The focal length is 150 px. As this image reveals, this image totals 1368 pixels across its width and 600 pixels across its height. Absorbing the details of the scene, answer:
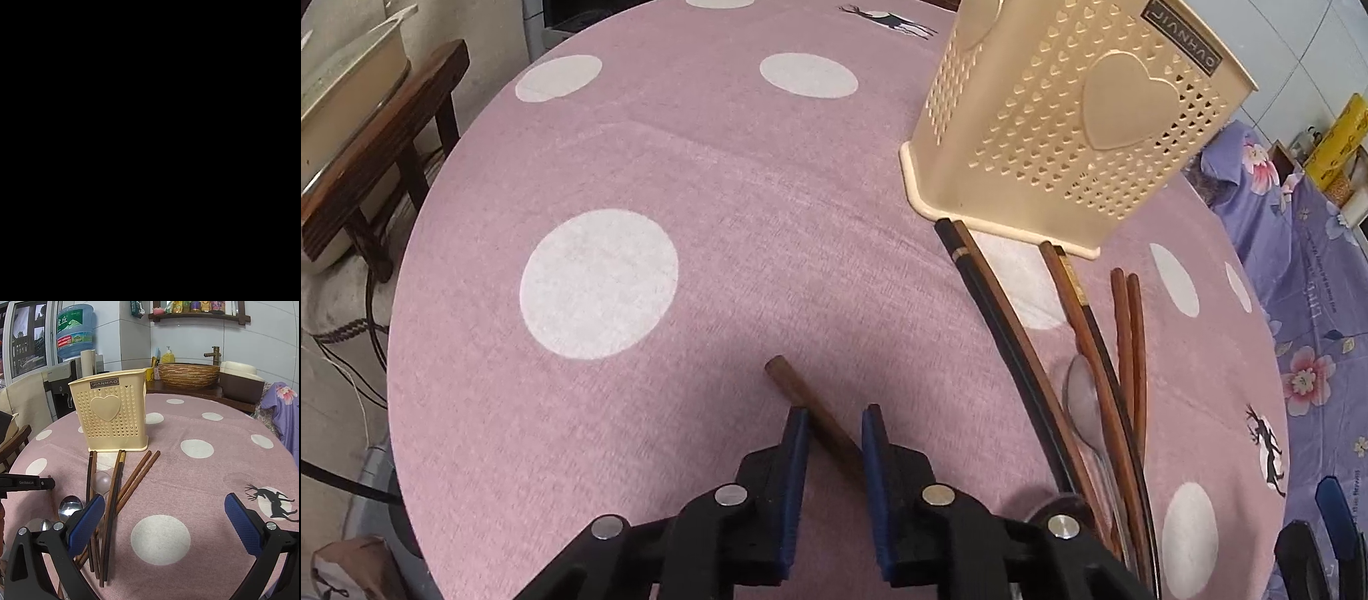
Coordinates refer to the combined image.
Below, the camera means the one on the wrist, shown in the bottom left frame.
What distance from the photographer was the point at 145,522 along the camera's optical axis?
17.5cm

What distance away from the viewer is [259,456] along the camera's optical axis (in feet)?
0.848

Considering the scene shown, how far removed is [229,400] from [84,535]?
0.730 m

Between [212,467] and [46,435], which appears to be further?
[46,435]

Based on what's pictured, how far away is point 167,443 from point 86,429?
0.569ft

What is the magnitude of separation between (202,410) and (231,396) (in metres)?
0.261

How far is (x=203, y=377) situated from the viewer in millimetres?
679

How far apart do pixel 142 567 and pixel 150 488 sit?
4.66 inches

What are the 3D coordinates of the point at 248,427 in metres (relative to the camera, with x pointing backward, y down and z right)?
(-0.362, -0.068, 0.288)

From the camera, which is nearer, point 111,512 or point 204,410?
point 111,512

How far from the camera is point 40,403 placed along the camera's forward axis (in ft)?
2.742

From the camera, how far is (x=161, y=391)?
75.5cm

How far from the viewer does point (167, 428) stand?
376 millimetres

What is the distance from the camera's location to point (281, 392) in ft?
1.493

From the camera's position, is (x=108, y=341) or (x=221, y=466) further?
(x=108, y=341)

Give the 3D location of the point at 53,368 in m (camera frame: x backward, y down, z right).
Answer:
(-0.718, -0.531, -0.643)

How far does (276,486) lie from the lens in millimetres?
186
